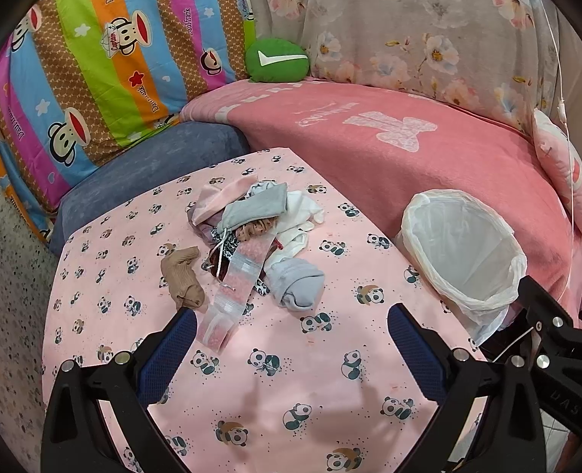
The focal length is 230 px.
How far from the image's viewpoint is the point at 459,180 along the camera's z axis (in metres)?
0.370

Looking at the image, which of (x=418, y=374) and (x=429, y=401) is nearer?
(x=418, y=374)

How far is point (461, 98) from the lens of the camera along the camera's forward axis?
0.668 m

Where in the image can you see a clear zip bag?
(234, 291)

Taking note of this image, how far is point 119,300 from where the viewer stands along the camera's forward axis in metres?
0.287

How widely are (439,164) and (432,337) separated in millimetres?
456

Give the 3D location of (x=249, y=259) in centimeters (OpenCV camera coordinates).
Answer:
(-5.1, 2.8, 28.5)

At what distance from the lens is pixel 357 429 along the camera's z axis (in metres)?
0.165

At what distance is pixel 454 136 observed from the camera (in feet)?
1.659

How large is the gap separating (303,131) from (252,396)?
57.4 centimetres

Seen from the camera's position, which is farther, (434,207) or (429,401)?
(434,207)

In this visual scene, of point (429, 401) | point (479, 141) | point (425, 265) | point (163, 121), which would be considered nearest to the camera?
point (429, 401)

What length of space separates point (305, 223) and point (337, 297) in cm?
13.0

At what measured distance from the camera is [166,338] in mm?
80

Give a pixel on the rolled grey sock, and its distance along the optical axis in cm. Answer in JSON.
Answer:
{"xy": [299, 283], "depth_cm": 25.0}

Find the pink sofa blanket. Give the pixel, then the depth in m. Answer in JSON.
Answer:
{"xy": [382, 150], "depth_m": 0.457}

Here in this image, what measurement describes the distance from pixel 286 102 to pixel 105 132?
737mm

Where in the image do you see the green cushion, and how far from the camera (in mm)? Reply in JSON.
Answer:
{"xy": [278, 61], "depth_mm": 996}

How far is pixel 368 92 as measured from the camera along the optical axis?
2.620ft

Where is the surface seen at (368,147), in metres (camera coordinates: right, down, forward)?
(0.172, -0.198, 0.472)

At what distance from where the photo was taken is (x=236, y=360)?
229mm
